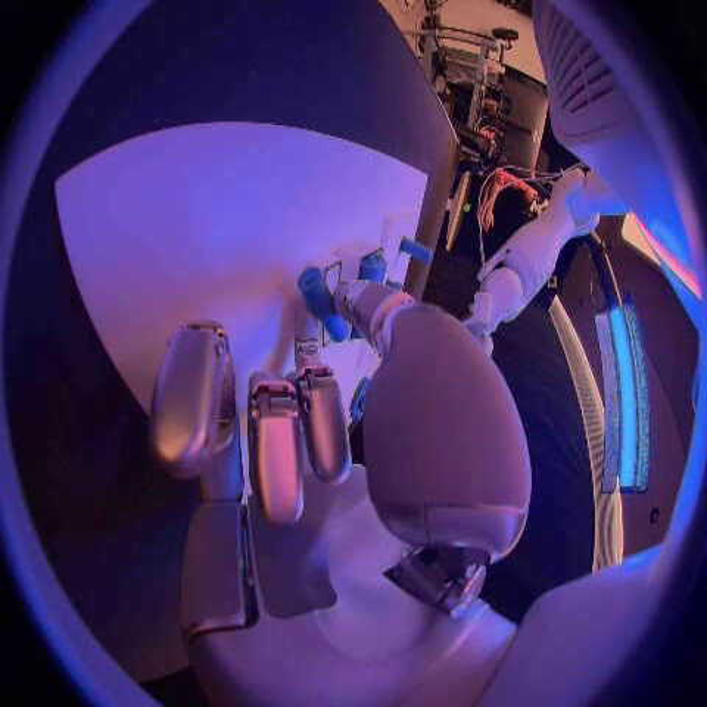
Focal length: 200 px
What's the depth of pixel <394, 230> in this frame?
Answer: Approx. 0.210m.
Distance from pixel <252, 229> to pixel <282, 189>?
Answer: Approx. 0.023m.
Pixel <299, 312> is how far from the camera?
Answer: Approx. 0.130m.
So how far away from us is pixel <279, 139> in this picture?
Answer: Approx. 0.069m.
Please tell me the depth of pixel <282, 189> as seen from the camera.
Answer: Approx. 0.083m.
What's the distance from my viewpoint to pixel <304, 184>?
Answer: Approx. 0.093m.
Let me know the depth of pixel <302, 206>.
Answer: Approx. 0.099m.
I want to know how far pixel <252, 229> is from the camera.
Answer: Approx. 0.079m.
